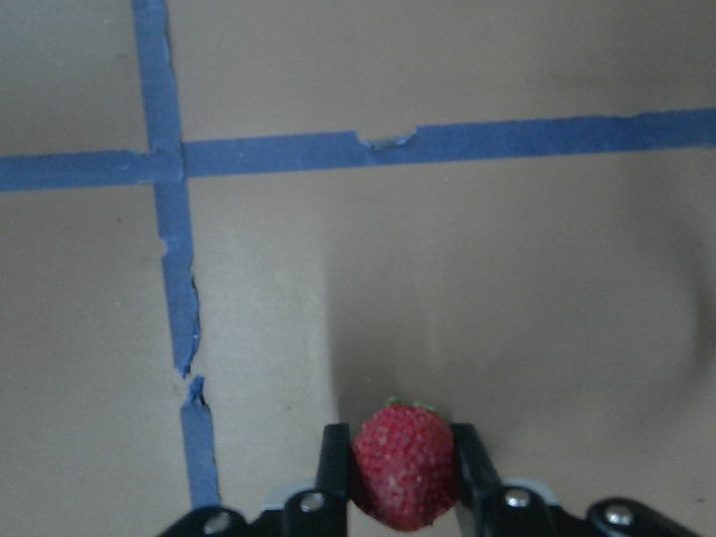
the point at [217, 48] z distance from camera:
14.2 cm
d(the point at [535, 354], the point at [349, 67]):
9.6 cm
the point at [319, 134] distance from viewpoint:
14.4 cm
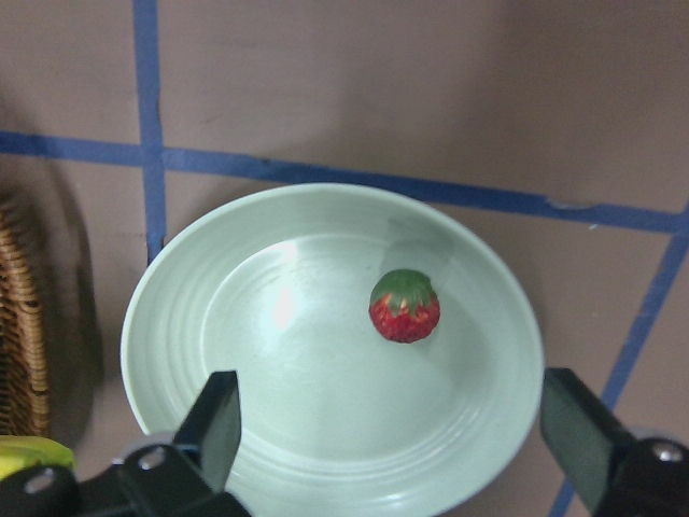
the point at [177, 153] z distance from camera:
22.0 cm
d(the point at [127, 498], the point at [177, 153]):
16.1 cm
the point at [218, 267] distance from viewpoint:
22.7 cm
